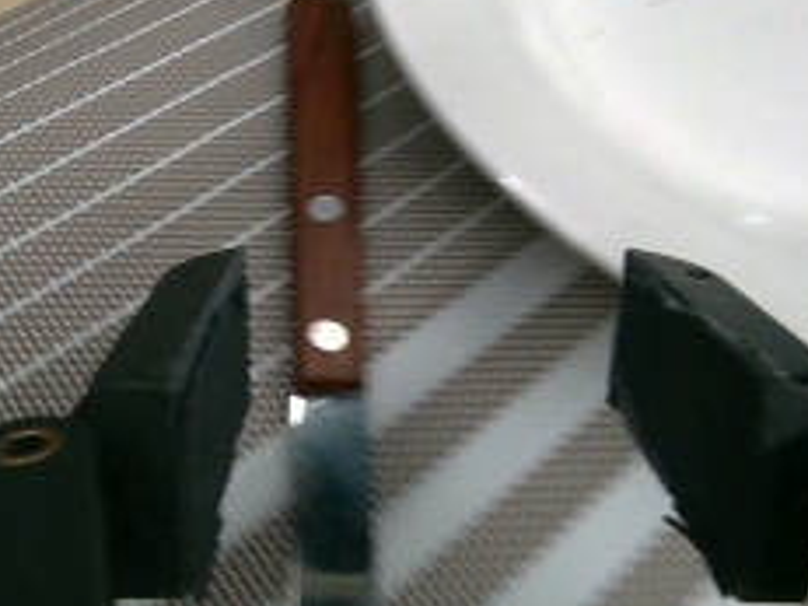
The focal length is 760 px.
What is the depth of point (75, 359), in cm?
14.2
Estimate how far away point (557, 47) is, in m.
0.178
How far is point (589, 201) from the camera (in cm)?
12.8
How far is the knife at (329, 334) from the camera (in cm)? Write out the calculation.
Actual size: about 1.2 cm
Edge pixels: (296, 336), (363, 334)
Size in the image = sqrt((363 - 296)^2 + (336 - 334)^2) = 67 px
Distance from the camera = focal length * actual size / size in the image = 760 * 1.2 / 67 = 13.6 cm
